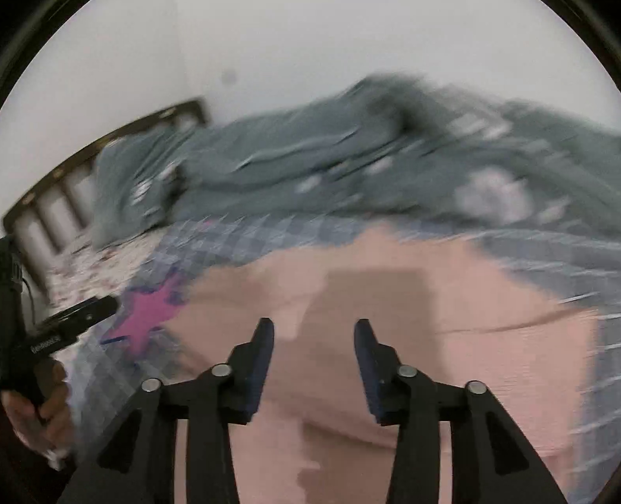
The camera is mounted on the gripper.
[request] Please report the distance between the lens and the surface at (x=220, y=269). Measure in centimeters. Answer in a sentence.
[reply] The surface at (x=220, y=269) appears at a camera distance of 31.3 cm.
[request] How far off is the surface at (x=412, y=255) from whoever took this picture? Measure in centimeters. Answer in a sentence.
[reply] In this image, the depth of the surface at (x=412, y=255) is roughly 25.3 cm.
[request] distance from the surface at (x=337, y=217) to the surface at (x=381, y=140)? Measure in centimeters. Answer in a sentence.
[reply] The distance from the surface at (x=337, y=217) to the surface at (x=381, y=140) is 12.9 cm.
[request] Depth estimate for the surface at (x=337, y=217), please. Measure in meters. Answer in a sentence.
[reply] The camera is separated from the surface at (x=337, y=217) by 0.342 m.
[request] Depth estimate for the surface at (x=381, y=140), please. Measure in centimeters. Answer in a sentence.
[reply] The surface at (x=381, y=140) lies at roughly 30.3 cm from the camera.
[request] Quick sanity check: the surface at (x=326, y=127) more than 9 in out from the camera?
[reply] Yep
